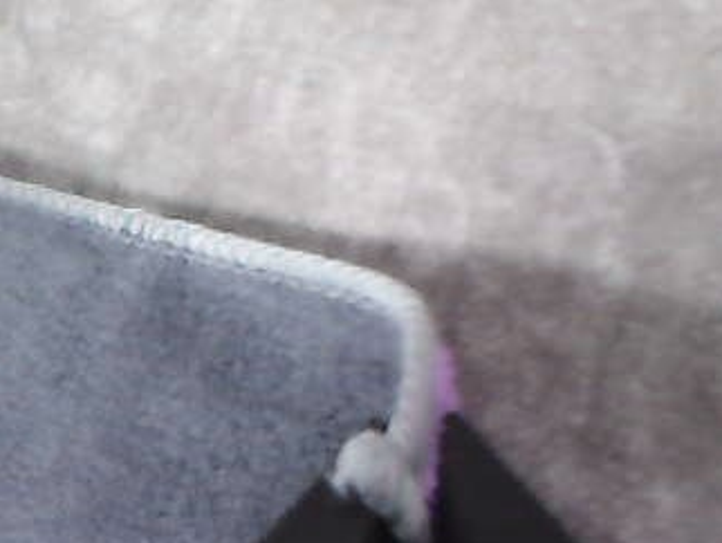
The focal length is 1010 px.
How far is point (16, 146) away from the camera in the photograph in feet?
0.723

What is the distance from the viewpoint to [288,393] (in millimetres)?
161

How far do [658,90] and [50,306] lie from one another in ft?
0.406

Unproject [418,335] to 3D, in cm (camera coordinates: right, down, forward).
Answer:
(0.8, 0.9, 14.5)

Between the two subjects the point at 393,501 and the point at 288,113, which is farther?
the point at 288,113

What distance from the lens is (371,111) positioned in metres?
0.162

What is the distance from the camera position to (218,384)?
0.559 ft

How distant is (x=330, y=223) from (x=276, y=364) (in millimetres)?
24

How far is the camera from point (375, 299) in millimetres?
153

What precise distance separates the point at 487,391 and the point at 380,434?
2.7cm

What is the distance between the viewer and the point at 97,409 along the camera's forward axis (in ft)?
0.614

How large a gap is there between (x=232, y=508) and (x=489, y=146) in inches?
2.75

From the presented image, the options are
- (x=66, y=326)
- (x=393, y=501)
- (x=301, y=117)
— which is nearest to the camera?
(x=393, y=501)

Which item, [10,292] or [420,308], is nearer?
[420,308]

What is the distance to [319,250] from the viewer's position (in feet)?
0.542

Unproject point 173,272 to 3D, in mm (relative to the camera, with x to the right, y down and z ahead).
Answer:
(-33, 0, 181)

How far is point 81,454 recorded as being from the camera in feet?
0.616

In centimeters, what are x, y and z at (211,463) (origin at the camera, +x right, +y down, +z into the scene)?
(-2.4, 3.1, 16.9)

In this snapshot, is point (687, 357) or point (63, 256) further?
point (63, 256)

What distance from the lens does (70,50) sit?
213 mm

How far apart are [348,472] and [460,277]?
0.046m

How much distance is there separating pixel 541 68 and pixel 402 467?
6.4 cm

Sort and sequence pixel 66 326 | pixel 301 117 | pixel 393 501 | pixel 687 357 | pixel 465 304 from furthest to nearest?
pixel 66 326 > pixel 301 117 > pixel 465 304 > pixel 687 357 > pixel 393 501
